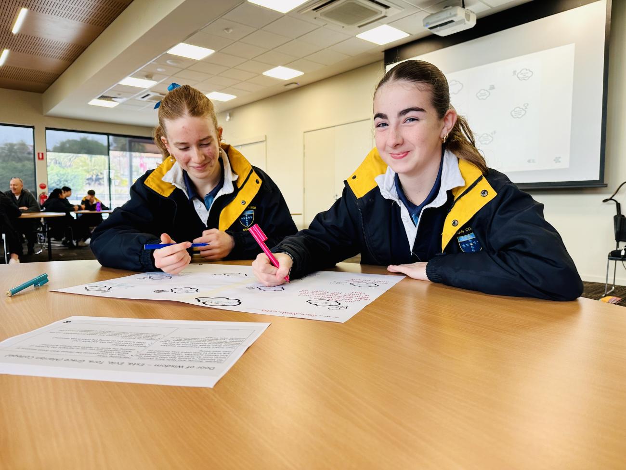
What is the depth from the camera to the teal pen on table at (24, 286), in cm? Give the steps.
Edges: (6, 295), (48, 277)
Real size across the view ≈ 10.0 cm
Apparent size = √((48 - 6)² + (295 - 277)²) = 46 px
Focal length ≈ 410 px
Depth = focal length · real size / apparent size = 410 · 10.0 / 46 = 89.1 cm
